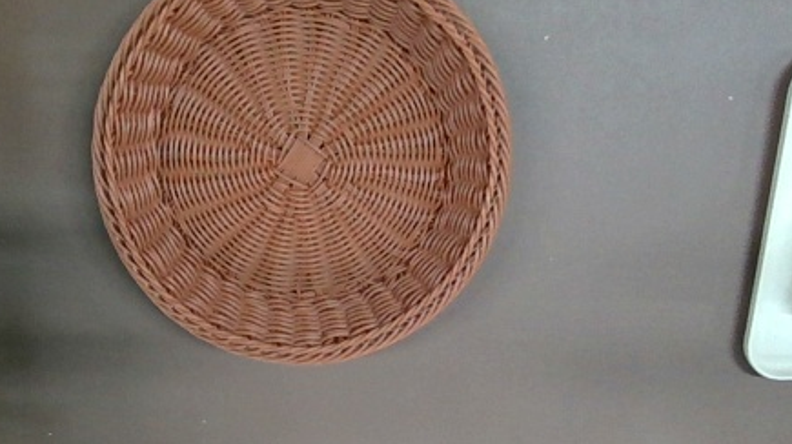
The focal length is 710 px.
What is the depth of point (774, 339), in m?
0.585
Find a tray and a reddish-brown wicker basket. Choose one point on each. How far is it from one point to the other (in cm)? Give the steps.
Tray: at (781, 313), depth ≈ 57.9 cm
Reddish-brown wicker basket: at (303, 150), depth ≈ 52.7 cm
Gap across the image ≈ 41.3 cm
Depth gap = 57.9 − 52.7 = 5.2 cm
Total distance = √(gap across the image² + depth gap²) = √(41.3² + 5.2²) = 41.6 cm
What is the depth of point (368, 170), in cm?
53.2
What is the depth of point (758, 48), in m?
0.523
